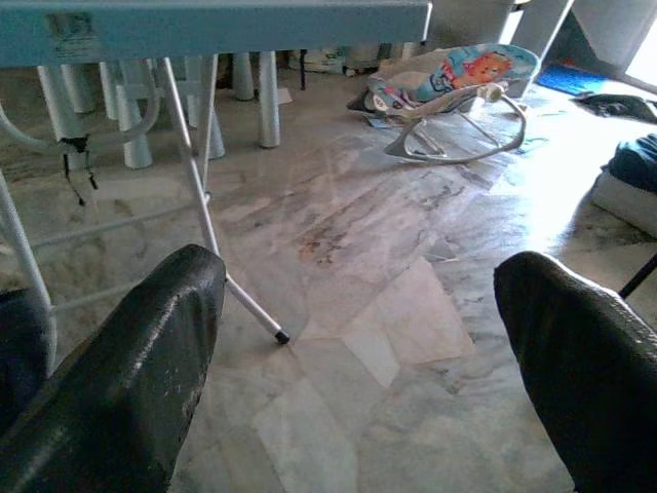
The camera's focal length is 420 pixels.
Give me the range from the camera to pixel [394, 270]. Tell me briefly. Around 43.0 inches.
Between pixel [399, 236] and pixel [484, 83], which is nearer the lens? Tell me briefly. Pixel [399, 236], I think.
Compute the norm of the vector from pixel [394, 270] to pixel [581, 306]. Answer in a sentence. I get 40.6 inches.
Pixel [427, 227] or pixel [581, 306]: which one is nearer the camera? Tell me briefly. Going with pixel [581, 306].
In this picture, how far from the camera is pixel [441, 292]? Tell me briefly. 41.3 inches or so.
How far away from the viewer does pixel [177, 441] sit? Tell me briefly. 2.9 inches or so.
